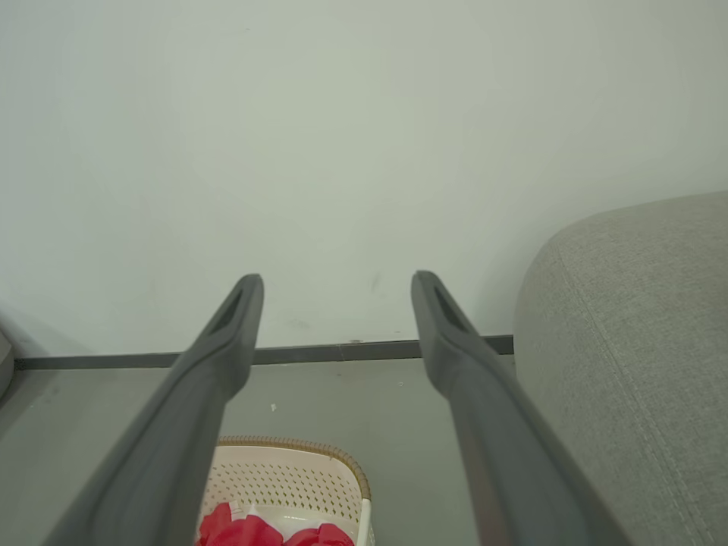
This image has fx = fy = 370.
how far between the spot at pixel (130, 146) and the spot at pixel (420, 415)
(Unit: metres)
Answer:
0.653 m
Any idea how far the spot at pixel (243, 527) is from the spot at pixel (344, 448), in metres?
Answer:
0.194 m
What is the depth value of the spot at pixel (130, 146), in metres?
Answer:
0.560 m
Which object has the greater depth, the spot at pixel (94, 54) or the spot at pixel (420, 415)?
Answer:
the spot at pixel (420, 415)
